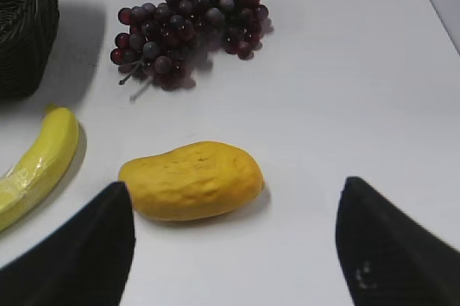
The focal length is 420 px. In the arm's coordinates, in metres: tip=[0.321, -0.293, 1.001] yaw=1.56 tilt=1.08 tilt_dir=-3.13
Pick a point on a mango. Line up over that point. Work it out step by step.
Mango: pixel (192, 181)
Where the gripper would land: below the picture
Offset right in the picture ≈ -0.039 m
Offset up in the picture ≈ 0.110 m
Picture right, in the arm's axes = (cos(yaw), sin(yaw)) = (cos(1.56), sin(1.56)) = (0.011, 1.000)
Picture up, in the arm's axes = (-sin(yaw), cos(yaw)) = (-1.000, 0.011)
Move = offset right × picture right + offset up × picture up = -0.039 × (0.011, 1.000) + 0.110 × (-1.000, 0.011) = (-0.110, -0.038) m
Goal = tip + move = (0.321, -0.293) + (-0.110, -0.038) = (0.211, -0.331) m
Distance to move = √((-0.110)² + (-0.038)²) = 0.116 m
Lined up already (within 0.02 m)? 0.116 ≥ 0.02, so no
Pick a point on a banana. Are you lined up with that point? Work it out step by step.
Banana: pixel (20, 177)
Where the gripper would land: below the picture
Offset right in the picture ≈ -0.181 m
Offset up in the picture ≈ 0.127 m
Picture right, in the arm's axes = (cos(yaw), sin(yaw)) = (cos(1.56), sin(1.56)) = (0.011, 1.000)
Picture up, in the arm's axes = (-sin(yaw), cos(yaw)) = (-1.000, 0.011)
Move = offset right × picture right + offset up × picture up = -0.181 × (0.011, 1.000) + 0.127 × (-1.000, 0.011) = (-0.129, -0.180) m
Goal = tip + move = (0.321, -0.293) + (-0.129, -0.180) = (0.192, -0.473) m
Distance to move = √((-0.129)² + (-0.180)²) = 0.221 m
Lined up (within 0.02 m)? 0.221 ≥ 0.02, so no
